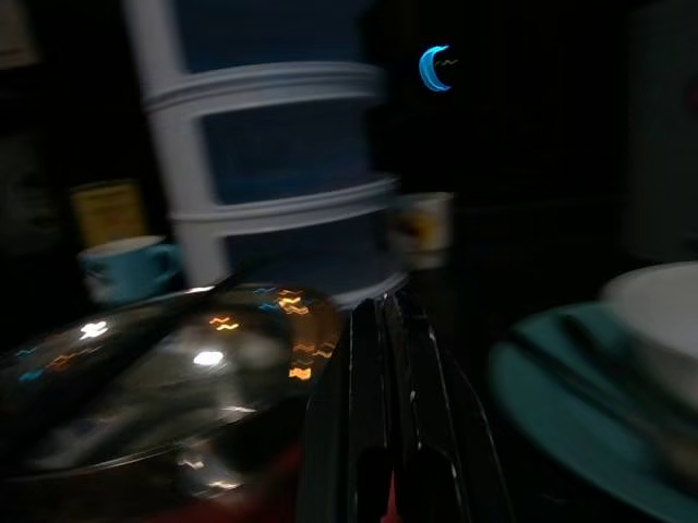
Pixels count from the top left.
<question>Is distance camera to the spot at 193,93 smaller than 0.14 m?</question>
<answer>no</answer>
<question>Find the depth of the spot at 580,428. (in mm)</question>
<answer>roughly 212 mm</answer>
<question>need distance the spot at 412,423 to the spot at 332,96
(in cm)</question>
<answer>roughly 34.1 cm</answer>
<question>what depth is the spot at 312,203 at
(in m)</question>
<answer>roughly 0.377 m</answer>
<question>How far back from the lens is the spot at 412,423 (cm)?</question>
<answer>roughly 6.8 cm</answer>
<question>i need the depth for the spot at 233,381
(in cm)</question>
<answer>roughly 23.3 cm</answer>
